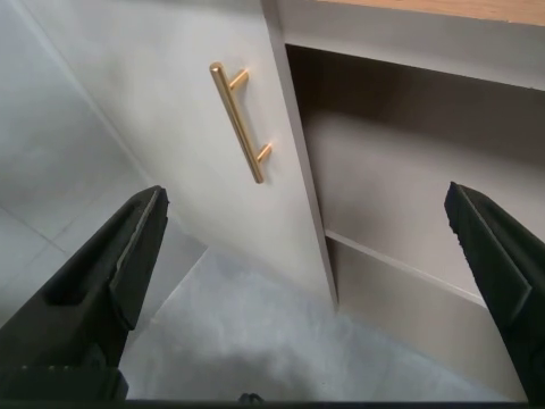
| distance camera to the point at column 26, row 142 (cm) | 59.6 |
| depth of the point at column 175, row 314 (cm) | 98.8 |
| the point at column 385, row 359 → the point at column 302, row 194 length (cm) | 49.9 |
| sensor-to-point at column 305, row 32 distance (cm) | 29.9 |
